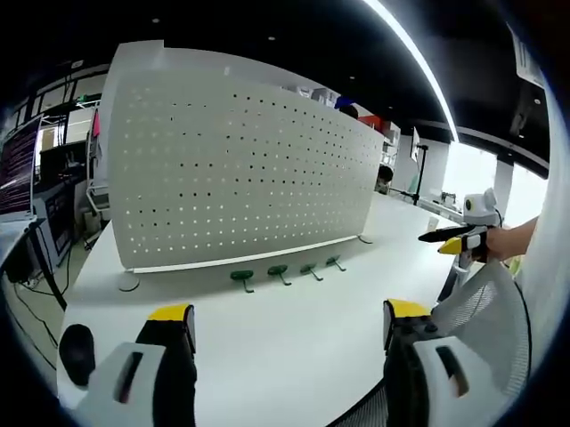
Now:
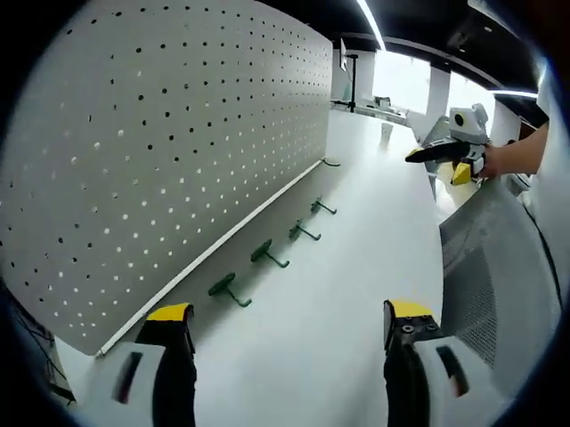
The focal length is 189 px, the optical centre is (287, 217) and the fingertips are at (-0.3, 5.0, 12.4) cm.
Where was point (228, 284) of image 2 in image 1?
[246, 278]
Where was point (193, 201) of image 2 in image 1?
[237, 222]
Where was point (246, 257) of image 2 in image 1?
[264, 269]
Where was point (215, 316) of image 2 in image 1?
[227, 290]
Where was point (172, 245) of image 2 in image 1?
[212, 241]
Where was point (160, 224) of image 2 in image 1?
[211, 224]
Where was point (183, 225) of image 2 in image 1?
[224, 233]
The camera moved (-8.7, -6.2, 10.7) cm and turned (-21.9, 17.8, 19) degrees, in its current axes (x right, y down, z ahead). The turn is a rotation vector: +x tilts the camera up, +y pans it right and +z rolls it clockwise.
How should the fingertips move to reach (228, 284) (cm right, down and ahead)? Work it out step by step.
Same point in image 1: (246, 278)
Lens distortion: small
Corrected for the turn = (246, 278) rotated by (21.9, -17.8, -19) degrees = (195, 227)
Shift in y = 227 - 284 = -57 px
Pixels from centre = 227 - 217 = 10 px
Depth = (focal length * move down - pixels from centre * move ahead) / shift = (189 * (-6.2) - 10 * 10.7) / (-57) = (-1171.8 - 107) / (-57) = -1278.8 / (-57) = 22.4 cm
Right of the camera ~ -7.6 cm
Down from the camera ~ 8.6 cm
Offset = (right, down, depth) - fingertips = (-7.6, 8.6, 22.4) - (-0.3, 5.0, 12.4) = (-7.3, 3.6, 10.0) cm
If I closed now, would that point be between the fingertips? no
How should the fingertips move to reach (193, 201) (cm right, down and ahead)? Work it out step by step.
Same point in image 1: (237, 222)
Lens distortion: too large to triangulate
Depth by eye ~ 21.4 cm
Right of the camera ~ -11.7 cm
Down from the camera ~ -2.0 cm
Offset = (right, down, depth) - fingertips = (-11.7, -2.0, 21.4) - (-0.3, 5.0, 12.4) = (-11.4, -7.0, 9.0) cm
If I closed now, would that point be between the fingertips? no
